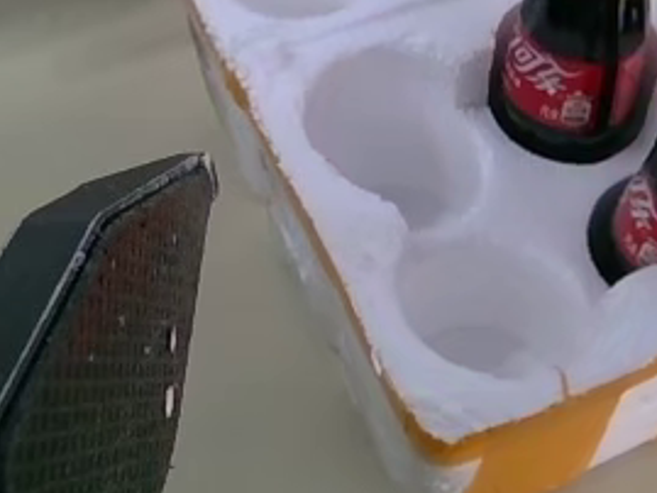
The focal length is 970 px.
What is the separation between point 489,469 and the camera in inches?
12.02

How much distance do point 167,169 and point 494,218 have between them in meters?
0.270

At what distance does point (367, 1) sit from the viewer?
0.376 metres

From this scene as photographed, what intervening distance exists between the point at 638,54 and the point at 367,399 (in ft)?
0.507

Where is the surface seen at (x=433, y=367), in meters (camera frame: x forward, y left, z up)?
(0.287, -0.031, -0.035)

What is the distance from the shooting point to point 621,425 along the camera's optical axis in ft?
1.089

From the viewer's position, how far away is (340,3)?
420 mm

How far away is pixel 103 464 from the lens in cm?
7.6

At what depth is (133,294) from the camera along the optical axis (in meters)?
0.082

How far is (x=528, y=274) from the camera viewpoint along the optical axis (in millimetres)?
341

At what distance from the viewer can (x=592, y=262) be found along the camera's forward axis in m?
0.338

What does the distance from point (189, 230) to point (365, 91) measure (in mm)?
280

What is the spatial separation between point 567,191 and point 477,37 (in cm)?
6.9

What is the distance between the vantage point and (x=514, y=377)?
1.007 ft

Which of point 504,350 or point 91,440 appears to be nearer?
point 91,440

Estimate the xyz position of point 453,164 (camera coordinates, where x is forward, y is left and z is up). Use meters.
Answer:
(0.366, -0.048, 0.031)

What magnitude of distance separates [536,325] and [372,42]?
12.4 centimetres

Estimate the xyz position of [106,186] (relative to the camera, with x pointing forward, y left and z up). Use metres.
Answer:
(0.089, 0.020, 0.006)

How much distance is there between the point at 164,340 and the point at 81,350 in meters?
0.018
